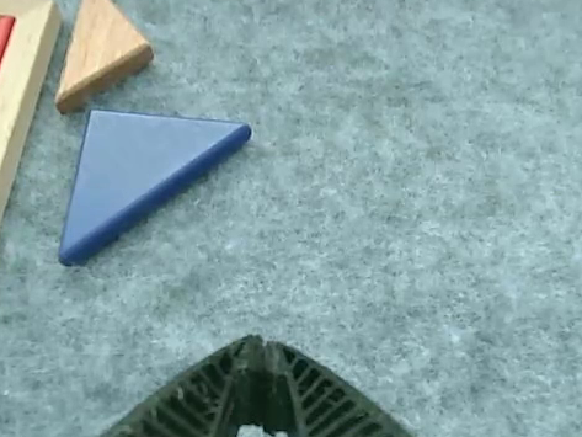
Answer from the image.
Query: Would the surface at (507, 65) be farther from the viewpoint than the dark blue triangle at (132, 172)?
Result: yes
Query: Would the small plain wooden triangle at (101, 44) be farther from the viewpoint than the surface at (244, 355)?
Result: yes
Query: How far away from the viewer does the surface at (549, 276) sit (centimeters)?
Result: 15.9 centimeters
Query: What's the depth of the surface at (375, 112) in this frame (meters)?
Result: 0.180 meters
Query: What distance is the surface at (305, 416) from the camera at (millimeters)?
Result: 97 millimeters
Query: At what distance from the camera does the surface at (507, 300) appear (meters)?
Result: 0.156 meters
